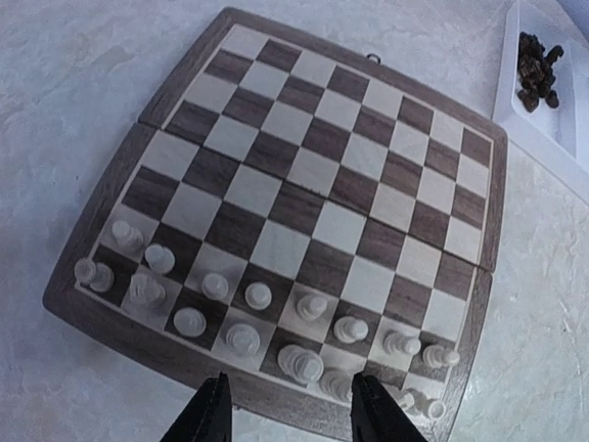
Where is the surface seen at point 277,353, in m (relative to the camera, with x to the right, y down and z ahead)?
(-0.010, 0.079, 0.205)

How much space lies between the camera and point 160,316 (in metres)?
0.20

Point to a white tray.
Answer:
(551, 141)

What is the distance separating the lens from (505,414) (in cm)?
23.9

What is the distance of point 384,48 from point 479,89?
0.11 m

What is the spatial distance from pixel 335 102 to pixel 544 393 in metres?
0.32

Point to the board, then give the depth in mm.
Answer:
(316,182), 243 mm

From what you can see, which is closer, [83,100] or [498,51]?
[83,100]

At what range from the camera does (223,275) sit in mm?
214

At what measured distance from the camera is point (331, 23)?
33.0 centimetres

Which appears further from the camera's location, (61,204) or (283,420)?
(61,204)

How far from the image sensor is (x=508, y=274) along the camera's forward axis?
27.8cm

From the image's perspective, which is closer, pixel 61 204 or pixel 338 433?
pixel 338 433

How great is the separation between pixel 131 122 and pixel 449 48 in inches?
13.38

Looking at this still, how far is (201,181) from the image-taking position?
0.23 m

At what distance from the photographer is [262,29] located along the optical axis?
279mm

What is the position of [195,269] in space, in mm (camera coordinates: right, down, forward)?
(-59, 29, 212)

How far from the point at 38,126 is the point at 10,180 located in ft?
0.17

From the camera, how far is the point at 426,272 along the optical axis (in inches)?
9.36
